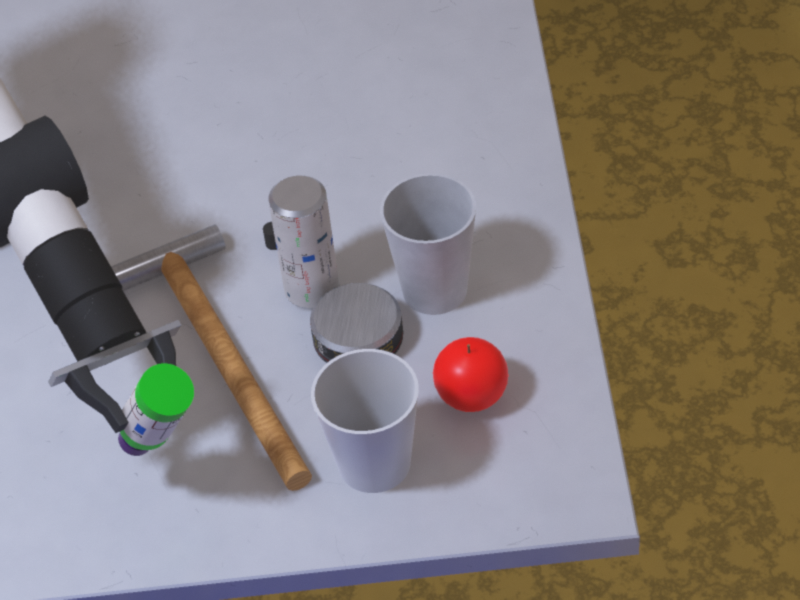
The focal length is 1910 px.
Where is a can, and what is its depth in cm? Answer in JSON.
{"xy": [356, 321], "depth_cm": 176.2}
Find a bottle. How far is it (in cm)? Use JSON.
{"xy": [155, 408], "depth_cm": 154.5}
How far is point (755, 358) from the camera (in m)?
2.726
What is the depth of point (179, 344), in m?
1.805
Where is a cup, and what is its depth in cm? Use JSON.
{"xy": [368, 405], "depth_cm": 169.0}
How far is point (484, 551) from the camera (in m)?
1.630
